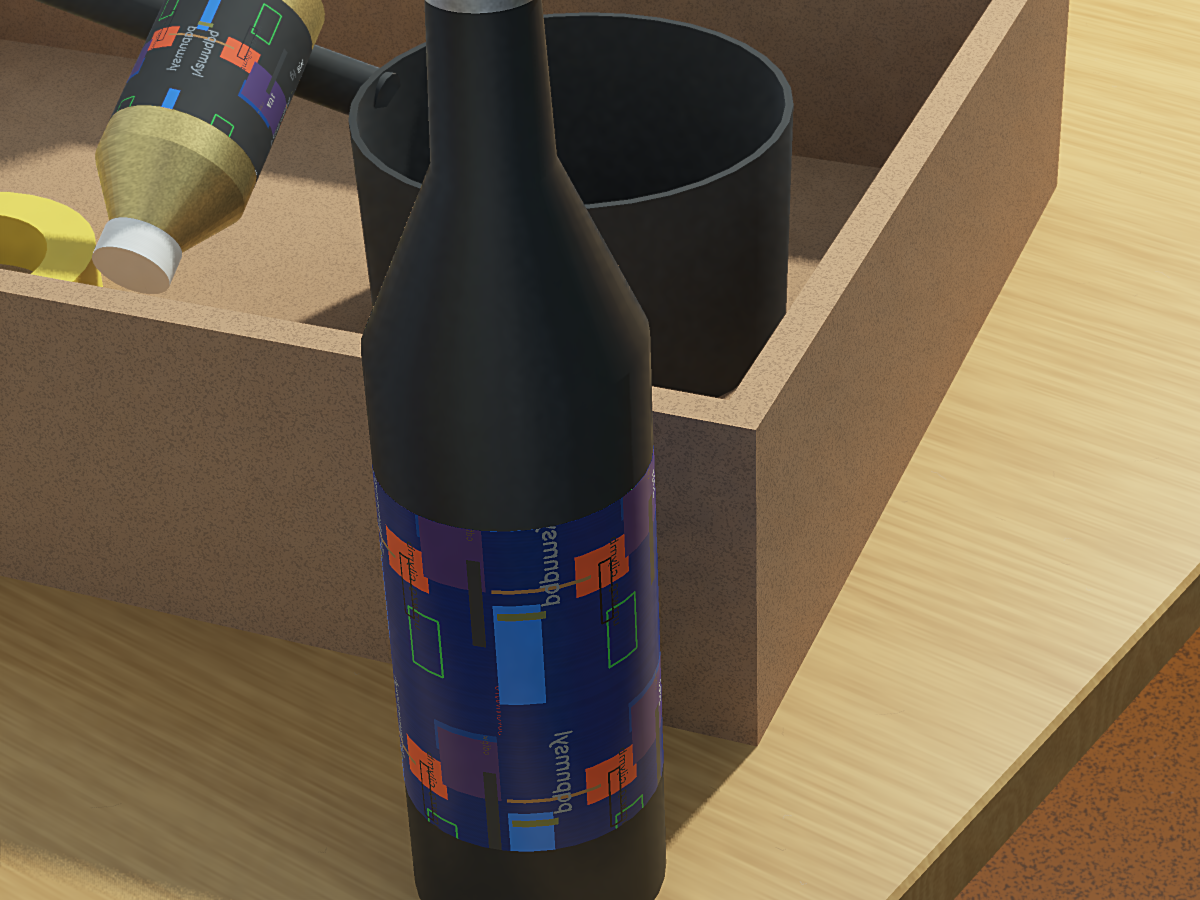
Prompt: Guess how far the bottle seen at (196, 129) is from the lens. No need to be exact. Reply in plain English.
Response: The camera's distance to the bottle seen at (196, 129) comes out to 0.95 m.

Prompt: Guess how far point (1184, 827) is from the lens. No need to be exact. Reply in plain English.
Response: The camera's distance to point (1184, 827) comes out to 2.09 m.

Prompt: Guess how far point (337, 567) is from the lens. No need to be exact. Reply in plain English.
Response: The camera's distance to point (337, 567) comes out to 0.86 m.

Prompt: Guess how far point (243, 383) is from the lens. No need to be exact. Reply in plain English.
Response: The camera's distance to point (243, 383) comes out to 0.83 m.

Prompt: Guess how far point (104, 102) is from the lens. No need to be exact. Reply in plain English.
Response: The camera's distance to point (104, 102) comes out to 1.24 m.

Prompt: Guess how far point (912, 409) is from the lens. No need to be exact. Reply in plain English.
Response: The camera's distance to point (912, 409) comes out to 0.95 m.

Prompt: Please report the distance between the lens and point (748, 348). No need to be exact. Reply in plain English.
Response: From the lens, point (748, 348) is about 1.00 m away.

